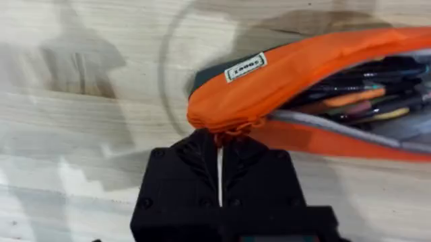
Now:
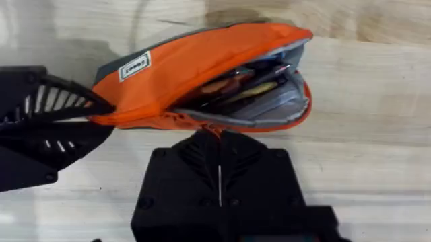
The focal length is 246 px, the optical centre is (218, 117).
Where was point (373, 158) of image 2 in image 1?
out of view
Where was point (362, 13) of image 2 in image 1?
out of view
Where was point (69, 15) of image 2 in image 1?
[180, 22]
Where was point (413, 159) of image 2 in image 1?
out of view
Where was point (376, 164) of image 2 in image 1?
out of view
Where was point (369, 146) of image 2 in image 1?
out of view
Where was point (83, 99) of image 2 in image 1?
moved
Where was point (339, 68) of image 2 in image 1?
out of view
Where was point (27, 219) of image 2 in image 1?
[105, 232]
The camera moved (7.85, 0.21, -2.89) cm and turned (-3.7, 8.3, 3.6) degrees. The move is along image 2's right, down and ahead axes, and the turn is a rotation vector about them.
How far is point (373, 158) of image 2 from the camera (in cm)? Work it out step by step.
Match in image 1: out of view, so can't triangulate
Depth ≈ 36.2 cm
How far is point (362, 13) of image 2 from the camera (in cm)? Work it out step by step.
Match in image 1: out of view, so can't triangulate
Depth ≈ 28.3 cm
